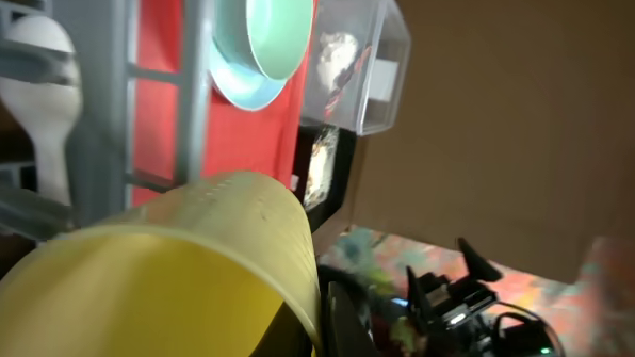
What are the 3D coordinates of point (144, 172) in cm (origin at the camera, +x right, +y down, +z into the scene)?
(-8.7, -0.3, 17.3)

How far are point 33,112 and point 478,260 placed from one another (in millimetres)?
551

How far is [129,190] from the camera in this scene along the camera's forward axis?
0.563ft

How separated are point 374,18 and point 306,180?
0.851ft

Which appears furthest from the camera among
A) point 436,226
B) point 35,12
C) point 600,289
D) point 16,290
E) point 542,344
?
point 600,289

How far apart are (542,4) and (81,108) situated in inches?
39.24

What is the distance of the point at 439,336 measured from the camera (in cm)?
50.6

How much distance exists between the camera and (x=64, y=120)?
0.160m

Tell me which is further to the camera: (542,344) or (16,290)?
(542,344)

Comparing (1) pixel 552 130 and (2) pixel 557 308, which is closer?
(1) pixel 552 130

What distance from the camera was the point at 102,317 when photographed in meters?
0.107

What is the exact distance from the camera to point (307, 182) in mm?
608

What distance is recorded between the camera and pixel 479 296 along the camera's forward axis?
51.2 centimetres

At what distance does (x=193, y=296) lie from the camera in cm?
13.7

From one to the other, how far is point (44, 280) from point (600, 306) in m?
2.669

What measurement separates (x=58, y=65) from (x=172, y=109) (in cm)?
16.9

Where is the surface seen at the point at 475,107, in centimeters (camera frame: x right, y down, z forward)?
(42.0, -18.9, 90.9)

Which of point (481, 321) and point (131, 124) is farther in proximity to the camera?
point (481, 321)

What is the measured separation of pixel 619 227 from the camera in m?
0.846

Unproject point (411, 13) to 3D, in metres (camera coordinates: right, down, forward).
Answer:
(0.255, -0.448, 0.928)

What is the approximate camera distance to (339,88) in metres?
0.480

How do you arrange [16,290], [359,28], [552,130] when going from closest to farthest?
[16,290]
[359,28]
[552,130]

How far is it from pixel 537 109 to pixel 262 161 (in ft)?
2.521
